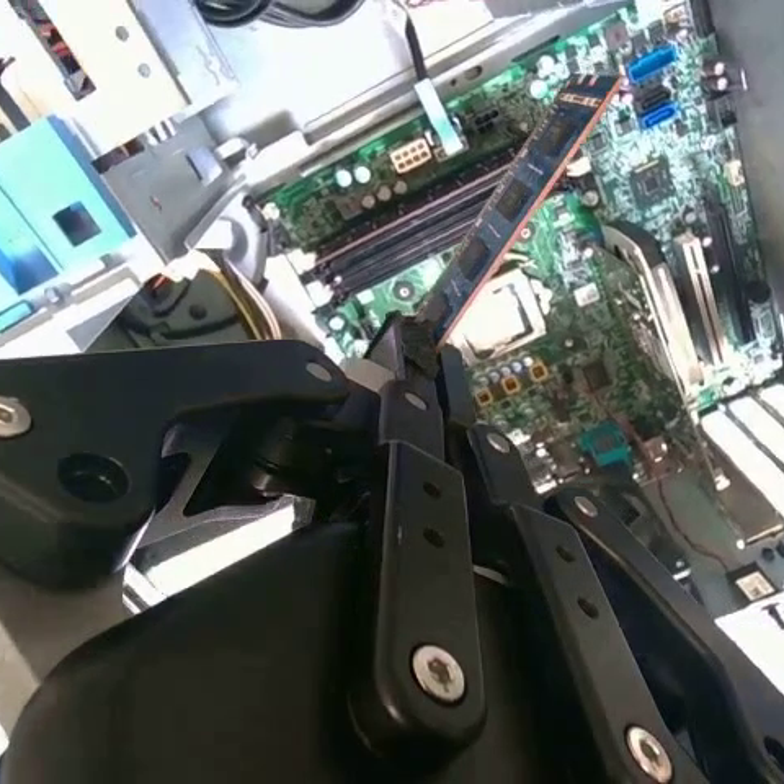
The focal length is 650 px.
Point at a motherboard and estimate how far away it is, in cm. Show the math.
Position in the image: (628, 314)
Endpoints: (476, 87), (668, 471)
Span in the image = √((668 − 476)² + (471 − 87)²) = 429 px
Real span ≈ 25.0 cm
Distance from the camera = focal length × real span ÷ span in the image = 650 × 25.0 ÷ 429 = 37.9 cm
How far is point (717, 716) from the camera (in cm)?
8.1
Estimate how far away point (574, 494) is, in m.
0.12
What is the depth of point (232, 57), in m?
0.32
